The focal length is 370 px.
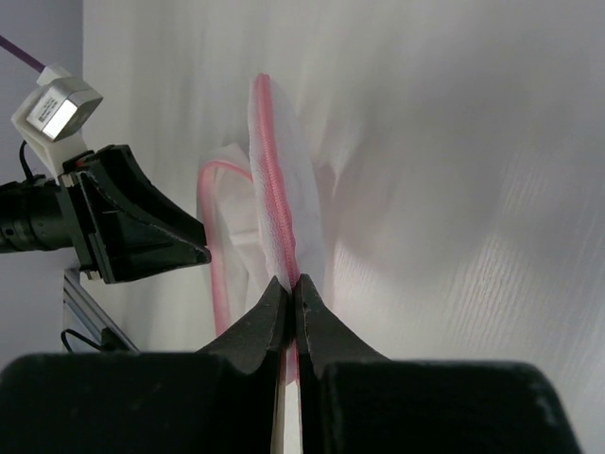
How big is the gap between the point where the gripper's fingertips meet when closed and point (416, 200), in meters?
0.140

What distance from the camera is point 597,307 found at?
0.196m

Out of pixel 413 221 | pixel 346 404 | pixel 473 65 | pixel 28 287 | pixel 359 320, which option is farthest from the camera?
pixel 28 287

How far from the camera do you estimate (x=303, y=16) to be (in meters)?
0.297

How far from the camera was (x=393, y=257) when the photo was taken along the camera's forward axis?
0.889ft

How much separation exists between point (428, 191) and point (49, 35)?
68.5 centimetres

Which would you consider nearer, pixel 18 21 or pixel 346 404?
pixel 346 404

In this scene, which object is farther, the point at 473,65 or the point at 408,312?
the point at 408,312

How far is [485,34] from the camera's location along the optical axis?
0.215 m

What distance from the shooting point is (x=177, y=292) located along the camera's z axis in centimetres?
47.5

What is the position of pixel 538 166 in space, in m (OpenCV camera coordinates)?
(0.132, -0.035, 0.205)

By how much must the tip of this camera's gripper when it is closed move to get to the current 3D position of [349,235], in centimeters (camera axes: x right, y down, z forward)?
(4.1, -1.6, 14.5)

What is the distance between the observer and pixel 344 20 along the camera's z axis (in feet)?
0.899

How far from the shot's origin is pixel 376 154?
270 millimetres

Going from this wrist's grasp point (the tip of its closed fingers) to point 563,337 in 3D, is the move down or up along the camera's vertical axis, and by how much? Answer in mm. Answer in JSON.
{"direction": "down", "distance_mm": 40}

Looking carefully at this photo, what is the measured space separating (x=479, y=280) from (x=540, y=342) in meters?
0.048

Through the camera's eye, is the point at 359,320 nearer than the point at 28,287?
Yes

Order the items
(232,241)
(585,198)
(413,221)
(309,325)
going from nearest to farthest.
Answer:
(309,325) → (585,198) → (413,221) → (232,241)

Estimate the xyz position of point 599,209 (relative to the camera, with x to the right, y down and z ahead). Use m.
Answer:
(0.155, -0.011, 0.190)

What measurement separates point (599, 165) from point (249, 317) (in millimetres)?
198

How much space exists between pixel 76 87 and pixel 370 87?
0.218 m

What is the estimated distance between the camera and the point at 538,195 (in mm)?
207

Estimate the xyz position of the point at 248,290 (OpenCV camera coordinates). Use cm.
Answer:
(-5.4, 6.0, 36.6)

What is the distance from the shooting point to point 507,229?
220 mm

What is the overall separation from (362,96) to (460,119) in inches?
2.94

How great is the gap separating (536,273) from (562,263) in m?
0.015

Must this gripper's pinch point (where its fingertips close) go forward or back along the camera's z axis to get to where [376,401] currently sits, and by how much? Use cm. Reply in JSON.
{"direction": "back", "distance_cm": 11.7}
